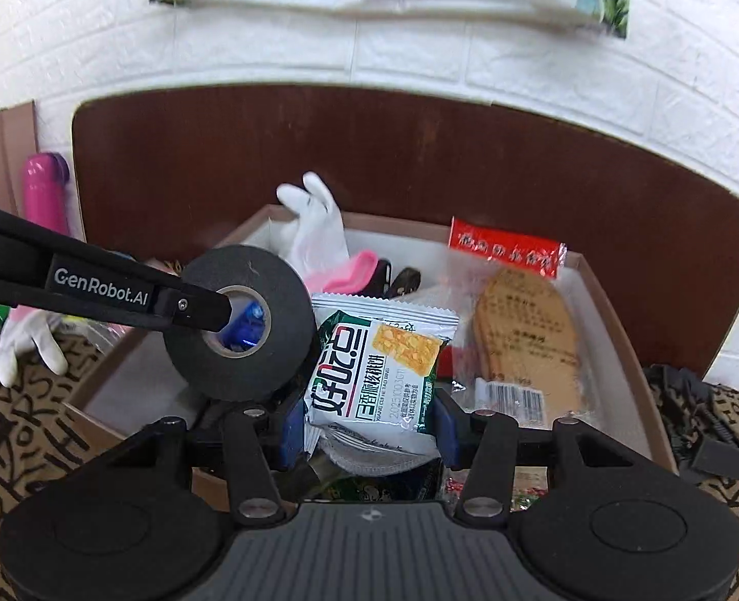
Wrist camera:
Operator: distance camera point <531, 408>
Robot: 18 cm
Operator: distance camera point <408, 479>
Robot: 19 cm
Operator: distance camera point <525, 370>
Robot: 20 cm
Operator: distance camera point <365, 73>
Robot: 31 cm
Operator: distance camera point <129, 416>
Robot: 17 cm
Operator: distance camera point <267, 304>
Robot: 18 cm
